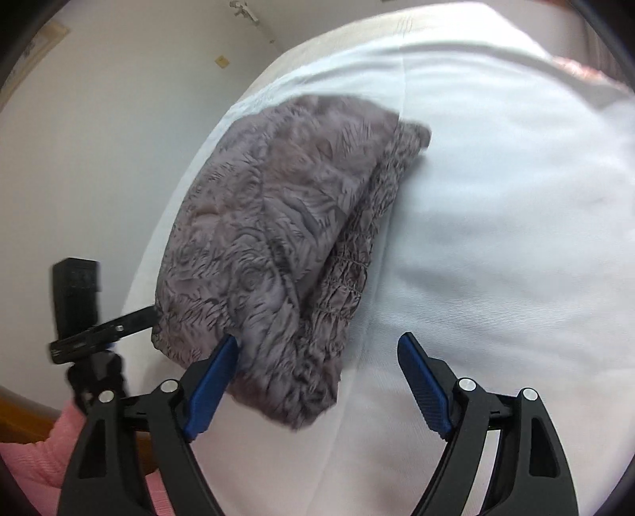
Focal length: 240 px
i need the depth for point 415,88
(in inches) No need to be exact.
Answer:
Approximately 9 in.
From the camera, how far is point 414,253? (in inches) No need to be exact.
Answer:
Approximately 7 in.
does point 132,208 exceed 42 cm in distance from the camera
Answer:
yes
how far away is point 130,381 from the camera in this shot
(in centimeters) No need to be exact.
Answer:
Roughly 36 cm.
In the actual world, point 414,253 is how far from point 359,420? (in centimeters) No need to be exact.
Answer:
About 13 cm apart.
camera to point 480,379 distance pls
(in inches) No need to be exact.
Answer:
Estimated at 5 in.
